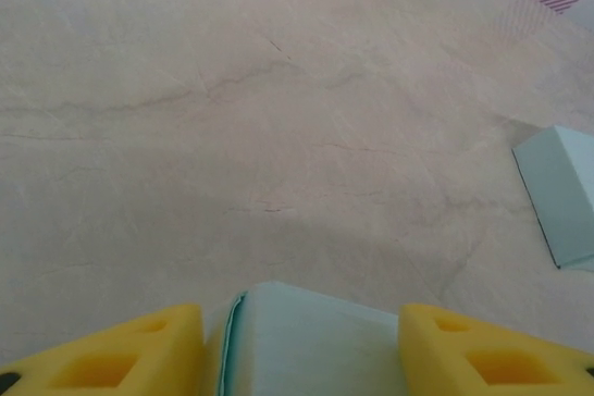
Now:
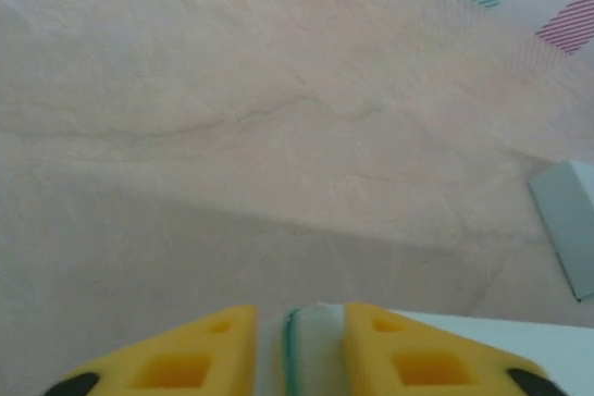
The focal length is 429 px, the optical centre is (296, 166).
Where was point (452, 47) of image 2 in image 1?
[437, 7]
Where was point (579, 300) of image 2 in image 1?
[559, 267]
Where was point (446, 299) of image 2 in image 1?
[426, 272]
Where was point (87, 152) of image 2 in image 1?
[39, 130]
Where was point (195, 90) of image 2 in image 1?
[159, 59]
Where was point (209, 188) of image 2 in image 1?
[176, 165]
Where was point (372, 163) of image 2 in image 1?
[352, 133]
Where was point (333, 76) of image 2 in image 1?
[311, 40]
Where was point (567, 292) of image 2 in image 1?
[547, 259]
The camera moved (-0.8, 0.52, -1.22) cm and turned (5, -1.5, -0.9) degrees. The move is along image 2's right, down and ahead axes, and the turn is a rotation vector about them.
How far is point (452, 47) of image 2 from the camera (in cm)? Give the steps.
In image 1: (437, 7)
Lens distortion: small
Corrected for the turn = (437, 7) rotated by (-5, 1.5, 0.9) degrees = (448, 49)
Parallax in x = 448 - 452 = -4 px, too small to triangulate
Depth by eye ≈ 43.4 cm
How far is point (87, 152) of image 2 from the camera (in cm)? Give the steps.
In image 1: (39, 130)
Lens distortion: small
Corrected for the turn = (39, 130) rotated by (-5, 1.5, 0.9) degrees = (55, 164)
Parallax in x = 55 - 87 = -32 px
Pixels from centre = 55 - 296 = -241 px
Depth = (focal length × move right - pixels from centre × move ahead) / parallax = (429 × (-0.8) - (-241) × (-1.22)) / (-32) = (-343.2 - 294.02) / (-32) = -637.22 / (-32) = 19.9 cm
